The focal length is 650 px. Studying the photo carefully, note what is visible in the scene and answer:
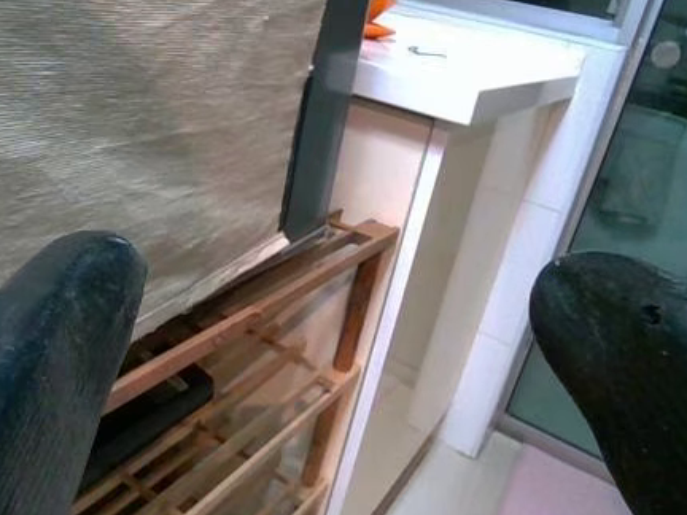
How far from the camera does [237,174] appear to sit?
418mm

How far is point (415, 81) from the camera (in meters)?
0.64

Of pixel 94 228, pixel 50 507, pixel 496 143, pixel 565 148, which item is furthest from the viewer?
pixel 565 148

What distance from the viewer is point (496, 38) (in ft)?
3.56

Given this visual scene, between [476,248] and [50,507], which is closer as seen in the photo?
[50,507]

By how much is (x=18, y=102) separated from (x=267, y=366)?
53.9cm

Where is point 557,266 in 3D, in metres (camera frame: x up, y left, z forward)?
(-0.001, -0.031, 0.097)

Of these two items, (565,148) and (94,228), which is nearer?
(94,228)

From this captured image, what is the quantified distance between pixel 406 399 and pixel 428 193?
0.38m

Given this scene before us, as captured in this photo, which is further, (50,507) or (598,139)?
(598,139)

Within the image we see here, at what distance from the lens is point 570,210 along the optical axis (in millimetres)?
1126

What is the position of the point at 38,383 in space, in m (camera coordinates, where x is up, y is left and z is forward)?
(-0.013, 0.031, 0.064)

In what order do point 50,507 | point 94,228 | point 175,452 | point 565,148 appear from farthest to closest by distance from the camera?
point 565,148 > point 175,452 > point 94,228 > point 50,507

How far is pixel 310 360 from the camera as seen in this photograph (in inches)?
31.13

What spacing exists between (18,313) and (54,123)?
236 mm

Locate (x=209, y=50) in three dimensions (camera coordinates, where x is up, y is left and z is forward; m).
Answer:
(0.116, 0.075, 0.346)

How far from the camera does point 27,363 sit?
0.205 feet

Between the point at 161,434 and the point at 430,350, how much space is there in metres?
0.46

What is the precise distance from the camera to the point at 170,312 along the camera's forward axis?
0.40 m

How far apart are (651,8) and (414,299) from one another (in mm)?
683

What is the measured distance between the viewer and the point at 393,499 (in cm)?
116.5

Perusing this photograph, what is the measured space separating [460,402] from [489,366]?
0.331 ft

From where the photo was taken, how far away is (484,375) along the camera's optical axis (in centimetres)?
125.2
